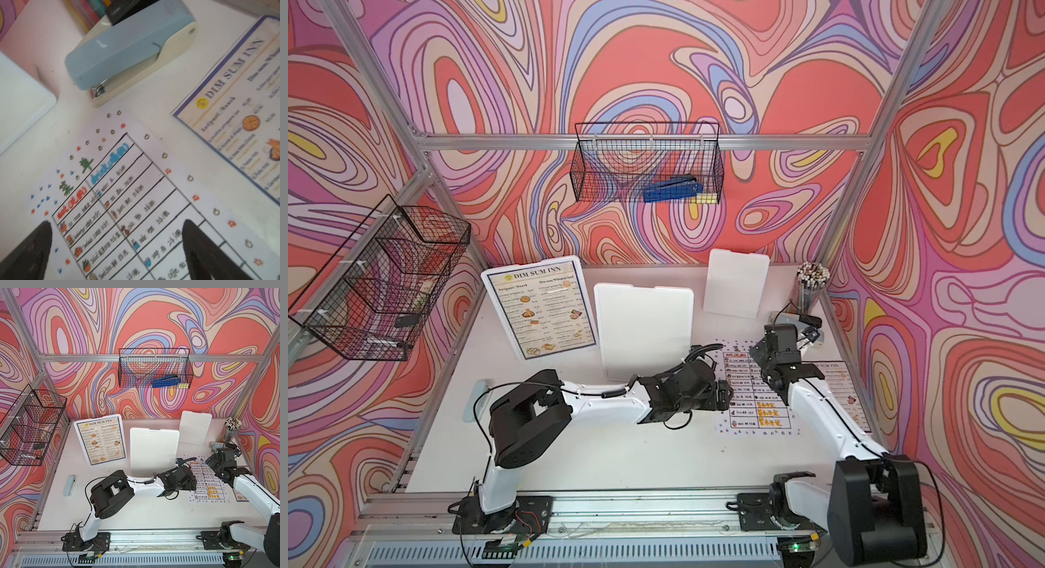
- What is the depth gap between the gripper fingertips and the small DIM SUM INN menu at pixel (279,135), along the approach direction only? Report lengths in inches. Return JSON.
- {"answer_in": 3.0}
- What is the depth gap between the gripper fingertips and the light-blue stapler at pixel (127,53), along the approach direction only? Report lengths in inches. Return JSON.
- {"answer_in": 5.3}
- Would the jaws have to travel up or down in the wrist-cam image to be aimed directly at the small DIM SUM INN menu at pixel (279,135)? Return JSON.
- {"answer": "up"}
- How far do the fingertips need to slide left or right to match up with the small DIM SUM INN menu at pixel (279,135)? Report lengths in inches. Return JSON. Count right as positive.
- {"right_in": 6.2}
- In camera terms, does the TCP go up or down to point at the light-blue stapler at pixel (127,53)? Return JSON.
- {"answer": "up"}
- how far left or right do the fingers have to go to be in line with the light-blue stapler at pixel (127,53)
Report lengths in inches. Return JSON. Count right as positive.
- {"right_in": 0.3}
